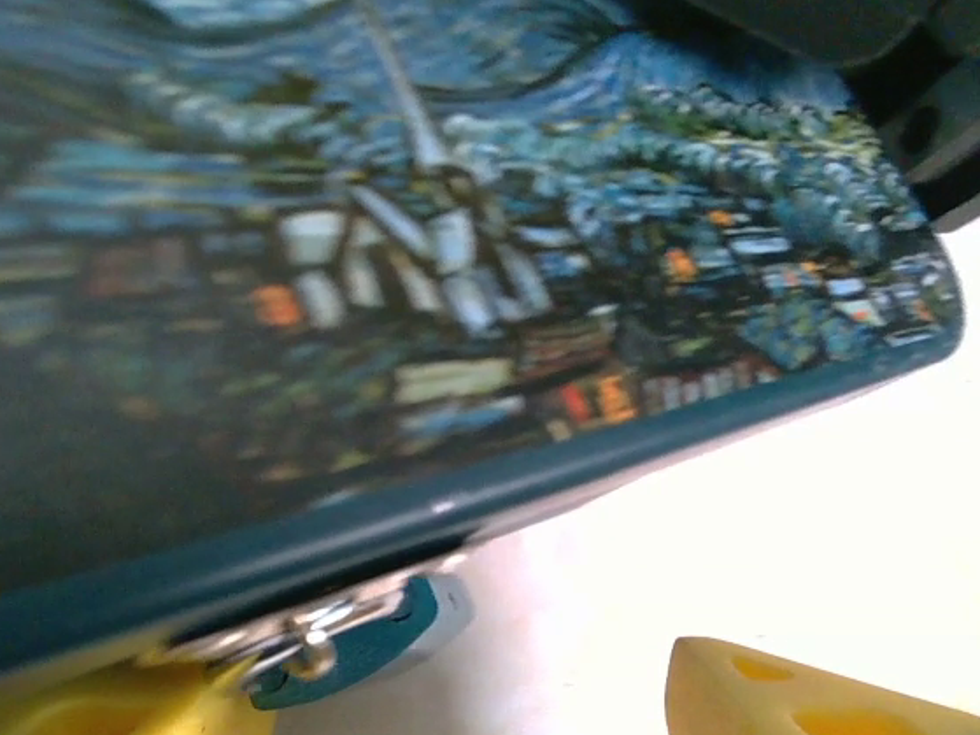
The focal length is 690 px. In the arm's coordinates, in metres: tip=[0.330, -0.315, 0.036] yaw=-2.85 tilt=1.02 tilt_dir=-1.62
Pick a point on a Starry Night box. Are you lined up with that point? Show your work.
Starry Night box: at (446, 253)
Spot straight below the gripper: (410, 683)
Gap right in the picture ≈ -0.030 m (measured in the arm's xy plane; from this camera angle, the point appears right of the landing spot)
Gap up in the picture ≈ 0.022 m
Picture right, in the arm's axes = (cos(yaw), sin(yaw)) = (cos(-2.85), sin(-2.85)) = (-0.958, -0.287)
Picture up, in the arm's axes = (-sin(yaw), cos(yaw)) = (0.287, -0.958)
Move = gap right * picture right + gap up * picture up = -0.030 * (-0.958, -0.287) + 0.022 * (0.287, -0.958) = (0.035, -0.012) m
Goal = tip + move = (0.330, -0.315) + (0.035, -0.012) = (0.365, -0.327) m
Length of the move = sqrt(0.035^2 + (-0.012)^2) = 0.037 m
Lined up (within 0.02 m)? 0.037 >= 0.02, so no
